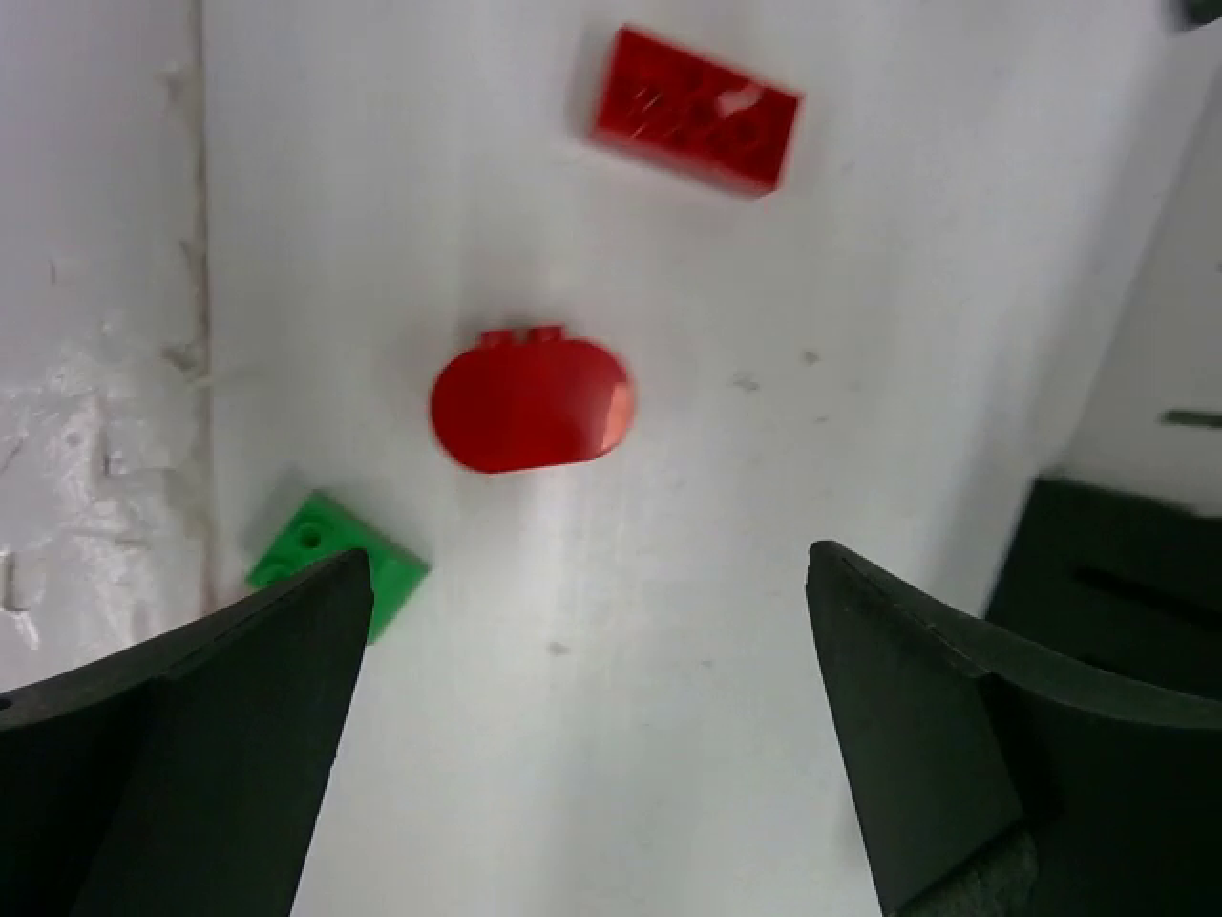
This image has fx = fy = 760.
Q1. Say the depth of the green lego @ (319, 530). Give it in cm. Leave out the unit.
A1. 23.3

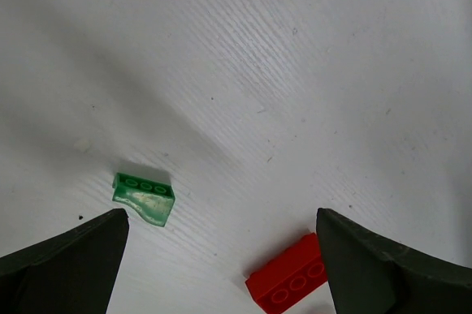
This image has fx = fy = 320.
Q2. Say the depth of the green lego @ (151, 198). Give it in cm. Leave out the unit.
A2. 16.7

